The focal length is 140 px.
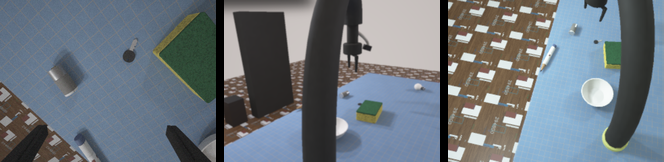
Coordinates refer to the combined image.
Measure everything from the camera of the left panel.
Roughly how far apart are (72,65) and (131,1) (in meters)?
0.14

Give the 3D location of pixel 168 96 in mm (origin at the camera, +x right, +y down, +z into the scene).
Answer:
(111, 27, 257)

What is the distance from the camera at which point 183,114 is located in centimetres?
26.9

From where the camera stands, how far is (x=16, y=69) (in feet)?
0.80

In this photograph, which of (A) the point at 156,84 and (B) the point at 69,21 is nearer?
(B) the point at 69,21

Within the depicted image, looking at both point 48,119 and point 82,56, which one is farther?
point 48,119

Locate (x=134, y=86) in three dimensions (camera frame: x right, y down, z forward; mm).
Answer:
(48, 10, 251)

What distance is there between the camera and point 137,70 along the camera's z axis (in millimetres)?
241

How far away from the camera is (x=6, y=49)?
23.2 centimetres

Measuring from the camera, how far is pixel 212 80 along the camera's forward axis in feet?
0.68

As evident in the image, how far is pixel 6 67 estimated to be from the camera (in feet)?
0.79

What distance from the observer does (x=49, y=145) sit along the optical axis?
149.1 centimetres

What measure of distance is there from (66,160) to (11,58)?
64.75 inches

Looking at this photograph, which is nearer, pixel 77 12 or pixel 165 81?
pixel 77 12

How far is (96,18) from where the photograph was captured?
21.5cm

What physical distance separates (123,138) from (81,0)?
0.856 feet

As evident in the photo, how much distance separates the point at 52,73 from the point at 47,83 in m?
0.04

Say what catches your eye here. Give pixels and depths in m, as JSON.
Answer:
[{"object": "key", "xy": [130, 52], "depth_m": 0.229}, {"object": "battery", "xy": [63, 80], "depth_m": 0.222}, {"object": "sponge", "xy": [192, 54], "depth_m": 0.194}, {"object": "marker", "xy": [86, 148], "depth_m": 0.278}]
